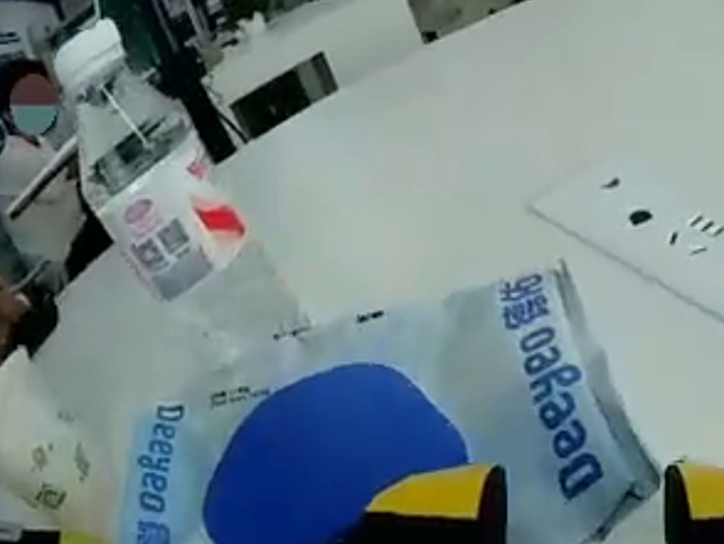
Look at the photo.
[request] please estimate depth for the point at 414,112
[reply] about 18.6 in
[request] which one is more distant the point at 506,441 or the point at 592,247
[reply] the point at 592,247
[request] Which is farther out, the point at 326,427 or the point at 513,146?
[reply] the point at 513,146
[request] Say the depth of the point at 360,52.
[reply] about 82.6 in
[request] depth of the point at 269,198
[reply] about 18.3 in
